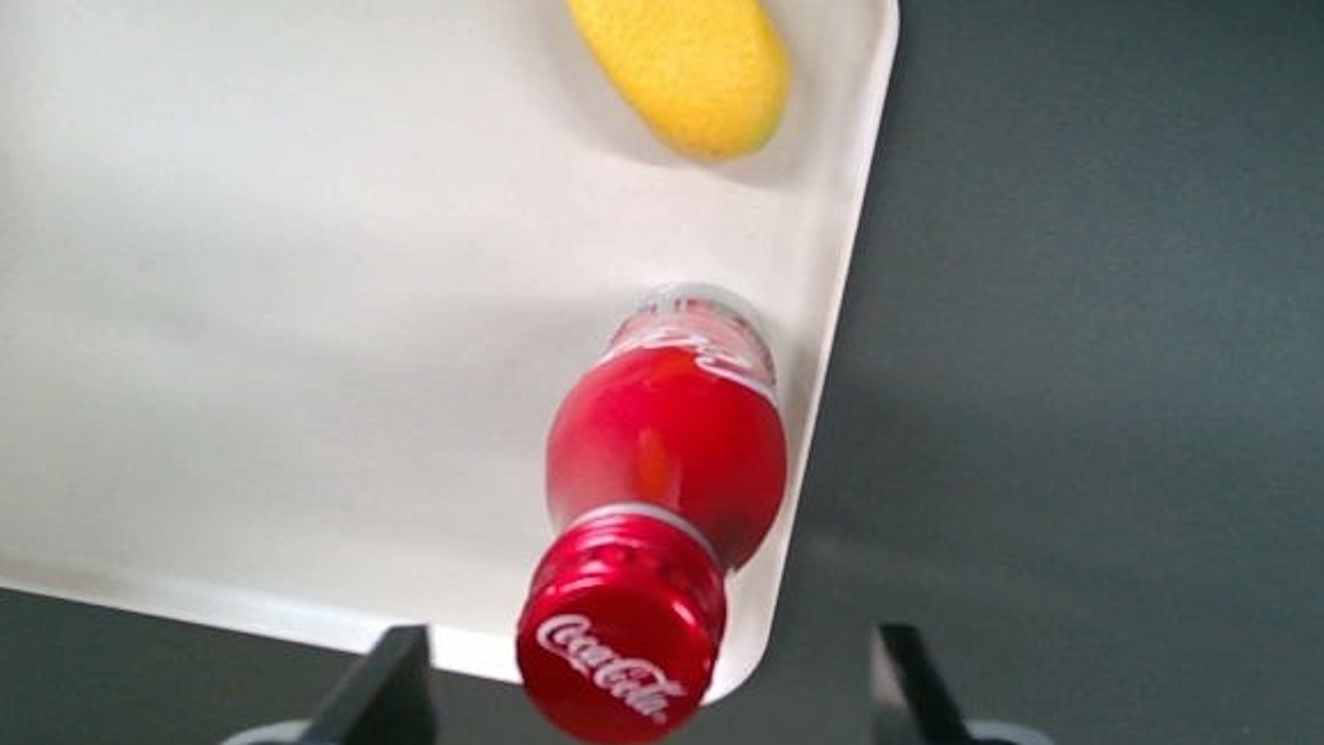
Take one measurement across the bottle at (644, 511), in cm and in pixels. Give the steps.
Physical size ≈ 4.4 cm
Endpoints: (545, 471), (749, 554)
Size in pixels = sqrt((749 - 545)^2 + (554 - 471)^2) = 220 px
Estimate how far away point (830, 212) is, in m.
0.284
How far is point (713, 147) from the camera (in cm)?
24.6
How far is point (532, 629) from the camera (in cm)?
11.5
